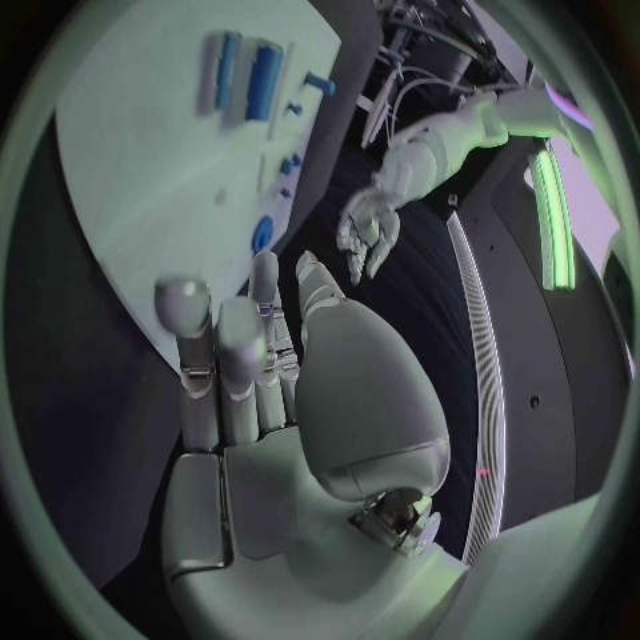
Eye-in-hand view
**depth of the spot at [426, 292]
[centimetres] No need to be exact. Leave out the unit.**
138

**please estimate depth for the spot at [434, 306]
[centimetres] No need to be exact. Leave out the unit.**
135

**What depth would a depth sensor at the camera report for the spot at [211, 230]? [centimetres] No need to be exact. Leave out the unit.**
19

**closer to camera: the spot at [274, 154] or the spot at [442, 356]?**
spot at [274, 154]

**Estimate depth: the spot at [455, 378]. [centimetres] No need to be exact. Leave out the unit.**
111

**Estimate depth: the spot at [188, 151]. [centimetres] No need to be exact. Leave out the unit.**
10

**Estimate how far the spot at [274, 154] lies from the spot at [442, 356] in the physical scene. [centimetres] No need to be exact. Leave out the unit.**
143

